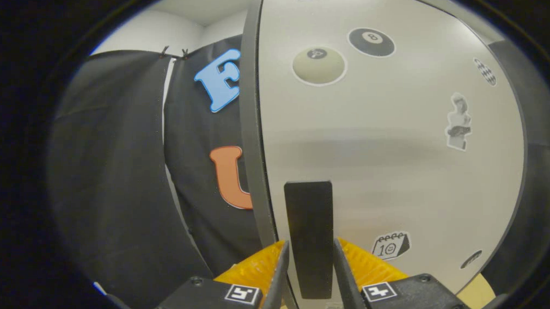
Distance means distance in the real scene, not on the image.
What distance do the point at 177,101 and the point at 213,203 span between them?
60.5 cm

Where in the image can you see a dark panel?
(541, 192)

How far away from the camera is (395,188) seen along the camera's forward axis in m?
0.129

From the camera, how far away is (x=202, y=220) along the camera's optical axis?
2.369ft

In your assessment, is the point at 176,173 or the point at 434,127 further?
the point at 176,173

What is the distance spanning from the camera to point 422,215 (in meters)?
0.119

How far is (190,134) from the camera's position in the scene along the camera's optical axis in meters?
0.735

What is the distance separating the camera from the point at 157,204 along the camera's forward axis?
602mm

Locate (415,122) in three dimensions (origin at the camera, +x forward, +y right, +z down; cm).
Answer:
(12.1, 12.6, -3.9)

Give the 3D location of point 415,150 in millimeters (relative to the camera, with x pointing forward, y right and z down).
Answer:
(122, 125, -8)

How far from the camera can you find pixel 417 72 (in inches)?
4.44

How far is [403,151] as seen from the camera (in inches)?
4.95

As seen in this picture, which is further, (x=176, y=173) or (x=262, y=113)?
(x=176, y=173)

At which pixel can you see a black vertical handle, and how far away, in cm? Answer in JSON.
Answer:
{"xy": [308, 214], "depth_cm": 14.6}

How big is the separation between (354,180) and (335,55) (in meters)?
0.142

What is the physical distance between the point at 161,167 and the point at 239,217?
0.435m

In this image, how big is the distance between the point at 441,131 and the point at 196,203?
2.762 ft

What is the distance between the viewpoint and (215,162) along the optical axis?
70.3 centimetres
